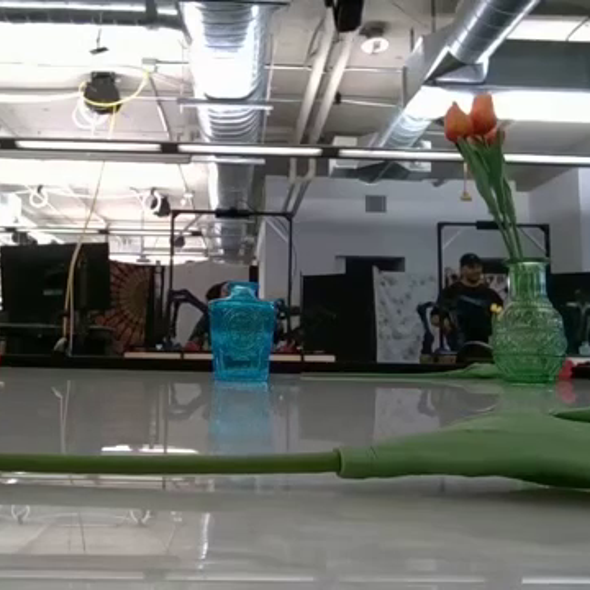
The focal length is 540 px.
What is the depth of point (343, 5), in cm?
40.3
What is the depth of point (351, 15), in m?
0.411
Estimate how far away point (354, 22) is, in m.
0.417
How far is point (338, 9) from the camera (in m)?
0.405
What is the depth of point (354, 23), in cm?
41.9
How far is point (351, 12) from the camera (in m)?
0.409
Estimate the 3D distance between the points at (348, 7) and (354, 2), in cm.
0.6
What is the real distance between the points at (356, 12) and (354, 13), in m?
0.002
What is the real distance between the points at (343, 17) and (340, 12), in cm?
0.6
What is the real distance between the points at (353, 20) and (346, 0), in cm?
1.9
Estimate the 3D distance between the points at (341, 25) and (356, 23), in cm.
1.1
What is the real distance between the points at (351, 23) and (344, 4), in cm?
2.0
